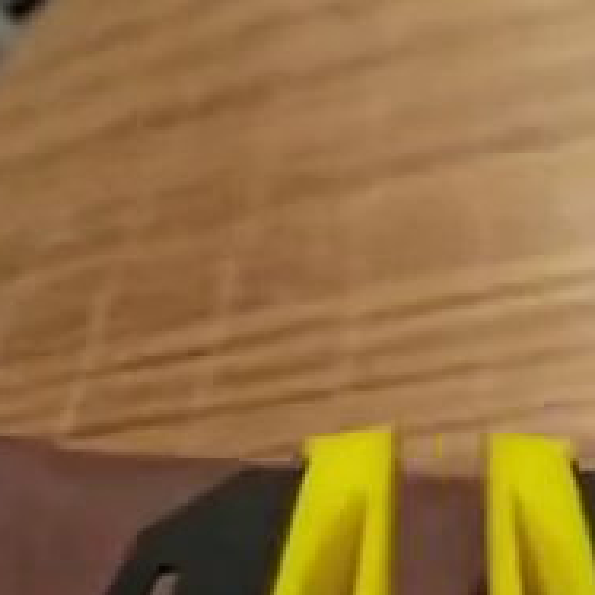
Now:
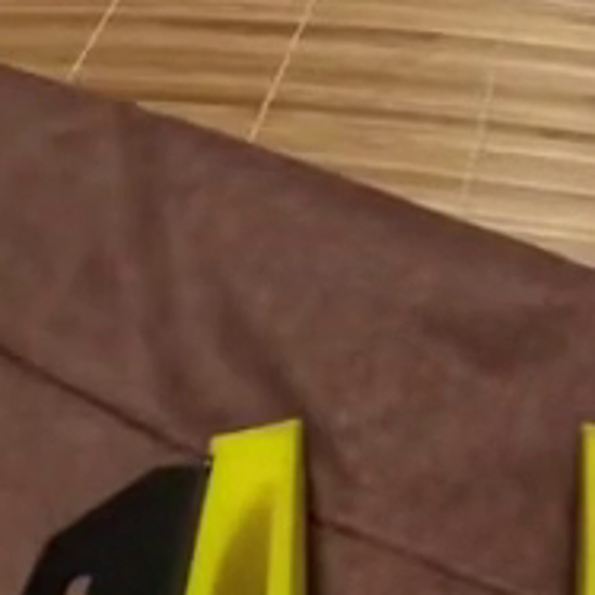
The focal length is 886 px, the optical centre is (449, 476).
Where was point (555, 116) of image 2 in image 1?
[393, 366]
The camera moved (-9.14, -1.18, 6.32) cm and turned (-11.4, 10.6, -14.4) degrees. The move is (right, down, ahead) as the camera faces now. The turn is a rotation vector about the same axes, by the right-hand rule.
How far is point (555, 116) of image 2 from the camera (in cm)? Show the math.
Match in image 1: (393, 366)
Lens distortion: too large to triangulate
Depth ≈ 24.5 cm
